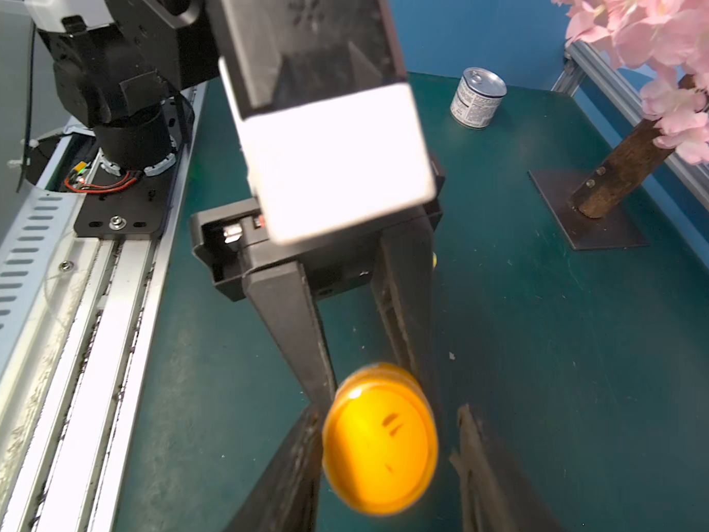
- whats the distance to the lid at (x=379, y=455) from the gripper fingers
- 0.6cm
